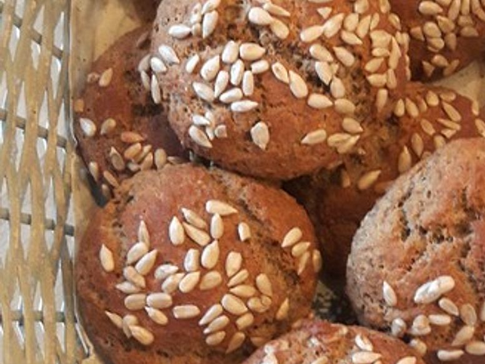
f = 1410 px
**How far from the camera would you say the sunflower seed at (434,290) is? No need to be exact.**
Roughly 19 inches.

**How far into the scene is the spot at pixel (296,131), counting from the camera? No need to be exact.**
Roughly 19 inches.

**Say whether the spot at pixel (241,326) is located less than 15 inches from the camera that shot this. True or false?**
False.

**Compute the depth of the dark brown bread roll at (192,276) in camera coordinates. No need to be exact.**
Roughly 19 inches.

**Distance of the dark brown bread roll at (192,276) relative to the sunflower seed at (434,290)? No need to be exact.**
Roughly 3 inches.

**distance from the spot at pixel (296,131) to the spot at pixel (241,326)? No need to be exact.**
Roughly 3 inches.

